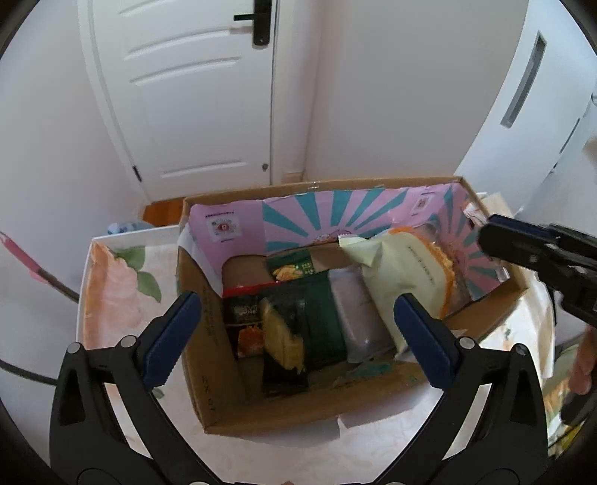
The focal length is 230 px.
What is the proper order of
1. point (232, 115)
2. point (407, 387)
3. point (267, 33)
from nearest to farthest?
point (407, 387) < point (267, 33) < point (232, 115)

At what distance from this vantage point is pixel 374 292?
0.635ft

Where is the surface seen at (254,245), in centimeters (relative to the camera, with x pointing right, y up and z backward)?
(-4.6, -1.8, -23.4)

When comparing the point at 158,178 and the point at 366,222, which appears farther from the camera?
the point at 158,178

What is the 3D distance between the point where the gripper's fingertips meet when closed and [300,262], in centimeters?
12.0

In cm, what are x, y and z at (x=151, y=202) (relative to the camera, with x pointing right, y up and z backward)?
(-91.0, 15.6, -120.4)

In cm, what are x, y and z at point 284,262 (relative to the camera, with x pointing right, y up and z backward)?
(-1.5, -3.7, -24.6)

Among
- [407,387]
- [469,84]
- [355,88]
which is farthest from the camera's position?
[355,88]

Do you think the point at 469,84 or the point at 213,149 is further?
the point at 213,149

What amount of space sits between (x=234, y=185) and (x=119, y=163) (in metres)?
0.69

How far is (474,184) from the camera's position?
36.6 centimetres

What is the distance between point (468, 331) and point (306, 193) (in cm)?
18.8

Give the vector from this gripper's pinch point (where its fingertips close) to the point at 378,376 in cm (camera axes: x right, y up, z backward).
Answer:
(5.8, -7.3, -0.2)

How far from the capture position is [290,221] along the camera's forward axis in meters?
0.22

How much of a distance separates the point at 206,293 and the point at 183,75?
0.94 m

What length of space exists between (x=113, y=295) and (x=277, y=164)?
1129 millimetres

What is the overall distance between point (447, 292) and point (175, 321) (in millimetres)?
210

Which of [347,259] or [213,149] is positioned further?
[213,149]

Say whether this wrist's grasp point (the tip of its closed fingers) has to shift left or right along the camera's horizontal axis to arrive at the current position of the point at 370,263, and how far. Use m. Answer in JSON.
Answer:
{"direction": "right", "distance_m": 0.063}

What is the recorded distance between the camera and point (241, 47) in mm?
673

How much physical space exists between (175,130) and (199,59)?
36.4 cm

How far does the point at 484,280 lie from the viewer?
0.21 m

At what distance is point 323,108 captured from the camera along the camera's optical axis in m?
0.86

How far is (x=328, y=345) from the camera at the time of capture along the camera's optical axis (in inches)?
7.38

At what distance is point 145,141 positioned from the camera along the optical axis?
0.88 metres

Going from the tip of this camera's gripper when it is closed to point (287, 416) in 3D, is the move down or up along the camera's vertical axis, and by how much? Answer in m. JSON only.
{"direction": "down", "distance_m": 0.070}

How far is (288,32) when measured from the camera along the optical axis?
657mm
